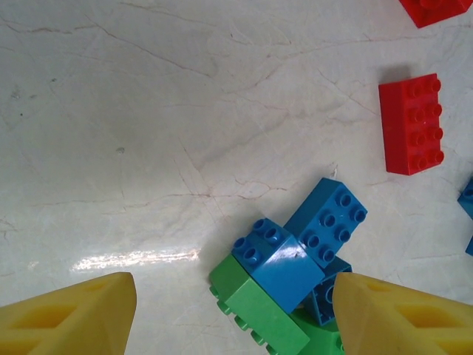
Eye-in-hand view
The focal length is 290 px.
How much should the end effector move right or left, up or down, and forward or back to get to the green lego at [326, 340]? Use millimeters. Answer: 60 millimetres right, 102 millimetres down and 52 millimetres forward
Side offset from my fingertips to the square blue brick at [318, 303]? Use millimeters. Answer: 55 millimetres right
the 3d offset from hand to the green brick at [240, 296] in hand frame
Use millimeters. Answer: 4 millimetres right, 50 millimetres down and 42 millimetres forward
Say whether the blue lego at [270, 253] is less than 36 millimetres from the pincer tips. Write 1 for yes and 0 for no. Answer: 0
What forward distance along the tool axis separates the fingertips from the square blue brick at [318, 303]? Use millimeters. Answer: roughly 65 millimetres
